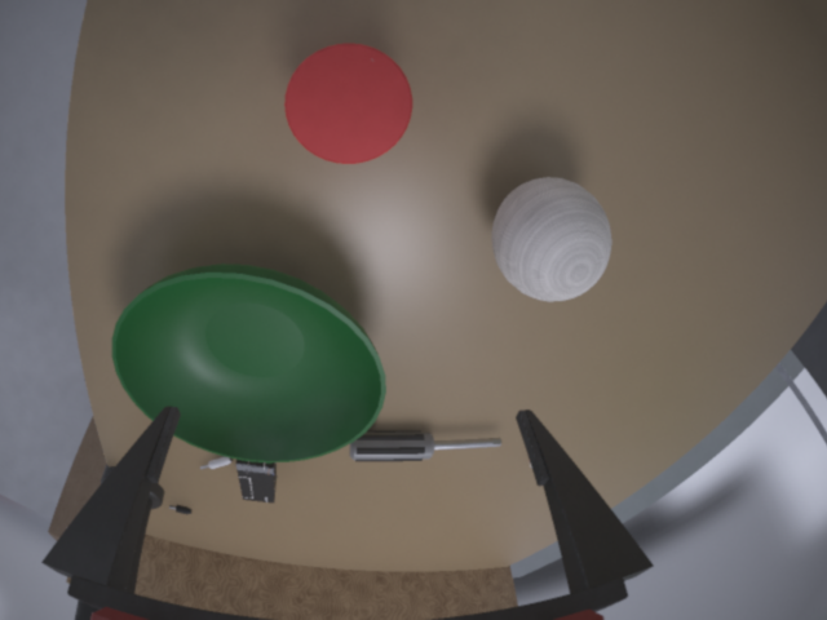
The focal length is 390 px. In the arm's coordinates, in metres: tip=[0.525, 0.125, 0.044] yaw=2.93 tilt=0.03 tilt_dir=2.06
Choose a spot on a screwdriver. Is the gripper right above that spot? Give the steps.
Screwdriver: pixel (407, 446)
Spot straight below the gripper: (345, 223)
Offset right in the picture: about 0.055 m
Offset up in the picture: about -0.201 m
Picture right, in the arm's axes = (cos(yaw), sin(yaw)) = (cos(2.93), sin(2.93)) = (-0.978, 0.210)
Picture up, in the arm's axes = (-sin(yaw), cos(yaw)) = (-0.210, -0.978)
Move = offset right * picture right + offset up * picture up = 0.055 * (-0.978, 0.210) + (-0.201) * (-0.210, -0.978) = (-0.012, 0.208) m
New position = tip + move = (0.525, 0.125) + (-0.012, 0.208) = (0.513, 0.333) m
Distance to move = sqrt((-0.012)^2 + 0.208^2) = 0.208 m
Lined up (within 0.02 m)? 0.208 >= 0.02, so no
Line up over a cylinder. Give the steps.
Cylinder: pixel (348, 103)
Spot straight below the gripper: (345, 223)
Offset right in the picture: about 0.000 m
Offset up in the picture: about 0.075 m
Picture right, in the arm's axes = (cos(yaw), sin(yaw)) = (cos(2.93), sin(2.93)) = (-0.978, 0.210)
Picture up, in the arm's axes = (-sin(yaw), cos(yaw)) = (-0.210, -0.978)
Move = offset right * picture right + offset up * picture up = 0.000 * (-0.978, 0.210) + 0.075 * (-0.210, -0.978) = (-0.016, -0.073) m
New position = tip + move = (0.525, 0.125) + (-0.016, -0.073) = (0.509, 0.052) m
Distance to move = sqrt((-0.016)^2 + (-0.073)^2) = 0.075 m
Lined up before the move (within 0.02 m)? 0.075 >= 0.02, so no
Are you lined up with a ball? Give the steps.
Ball: pixel (551, 239)
Spot straight below the gripper: (345, 223)
Offset right in the picture: about 0.093 m
Offset up in the picture: about 0.025 m (as if seen from straight overhead; perspective puts the point's pixel below the landing spot)
Picture right, in the arm's axes = (cos(yaw), sin(yaw)) = (cos(2.93), sin(2.93)) = (-0.978, 0.210)
Picture up, in the arm's axes = (-sin(yaw), cos(yaw)) = (-0.210, -0.978)
Move = offset right * picture right + offset up * picture up = 0.093 * (-0.978, 0.210) + 0.025 * (-0.210, -0.978) = (-0.096, -0.005) m
New position = tip + move = (0.525, 0.125) + (-0.096, -0.005) = (0.429, 0.120) m
Distance to move = sqrt((-0.096)^2 + (-0.005)^2) = 0.096 m
Lined up (within 0.02 m)? 0.096 >= 0.02, so no
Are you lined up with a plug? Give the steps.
Plug: pixel (217, 463)
Spot straight below the gripper: (345, 223)
Offset right in the picture: about -0.134 m
Offset up in the picture: about -0.262 m
Picture right, in the arm's axes = (cos(yaw), sin(yaw)) = (cos(2.93), sin(2.93)) = (-0.978, 0.210)
Picture up, in the arm's axes = (-sin(yaw), cos(yaw)) = (-0.210, -0.978)
Move = offset right * picture right + offset up * picture up = -0.134 * (-0.978, 0.210) + (-0.262) * (-0.210, -0.978) = (0.186, 0.228) m
New position = tip + move = (0.525, 0.125) + (0.186, 0.228) = (0.711, 0.353) m
Distance to move = sqrt(0.186^2 + 0.228^2) = 0.294 m
Lined up (within 0.02 m)? 0.294 >= 0.02, so no
